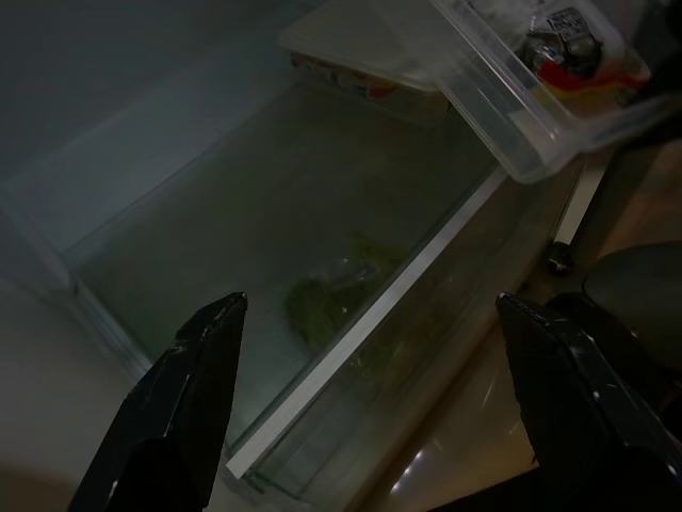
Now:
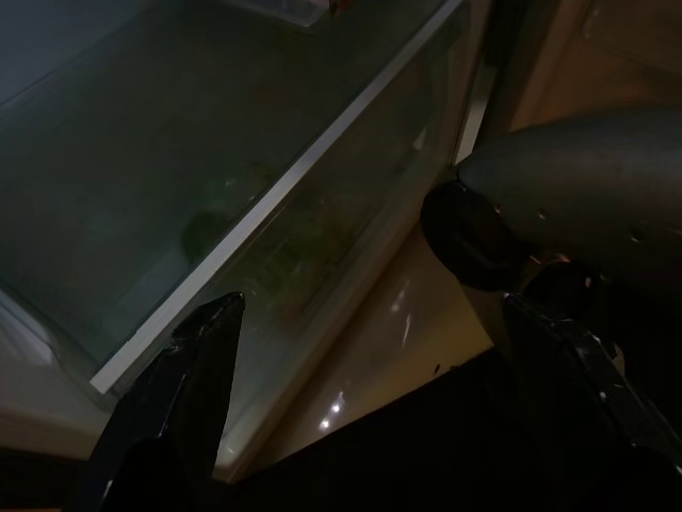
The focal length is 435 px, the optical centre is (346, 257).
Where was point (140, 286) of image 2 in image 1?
[265, 368]
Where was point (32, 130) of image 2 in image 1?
[180, 216]
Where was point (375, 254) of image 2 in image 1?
[473, 330]
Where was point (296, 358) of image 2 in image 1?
[391, 434]
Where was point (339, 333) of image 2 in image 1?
[432, 408]
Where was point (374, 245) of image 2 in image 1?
[472, 322]
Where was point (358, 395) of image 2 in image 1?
[450, 476]
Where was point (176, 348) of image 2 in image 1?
on the gripper
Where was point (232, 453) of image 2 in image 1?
out of view
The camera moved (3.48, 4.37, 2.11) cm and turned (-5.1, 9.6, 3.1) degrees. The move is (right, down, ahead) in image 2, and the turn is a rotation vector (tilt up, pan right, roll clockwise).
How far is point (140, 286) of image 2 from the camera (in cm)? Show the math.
Same point in image 1: (265, 368)
Lens distortion: small
With the camera's turn undone = (265, 368) rotated by (5.1, -9.6, -3.1) degrees = (194, 338)
Parallax in x = 194 − 140 = 54 px
Pixels from centre = 194 − 346 = -152 px
Depth = (focal length × move right − pixels from centre × move ahead) ÷ parallax = (435 × 3.48 − (-152) × 2.11) ÷ 54 = (1513.8 − (-320.72)) ÷ 54 = 1834.52 ÷ 54 = 34.0 cm
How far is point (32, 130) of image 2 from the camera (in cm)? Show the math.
Same point in image 1: (180, 216)
Lens distortion: small
With the camera's turn undone = (180, 216) rotated by (5.1, -9.6, -3.1) degrees = (84, 183)
Parallax in y = 183 − 130 = 53 px
Pixels from centre = 183 − 257 = -74 px
Depth = (focal length × move down − pixels from centre × move ahead) ÷ parallax = (435 × 4.37 − (-74) × 2.11) ÷ 53 = (1900.95 − (-156.14)) ÷ 53 = 2057.09 ÷ 53 = 38.8 cm
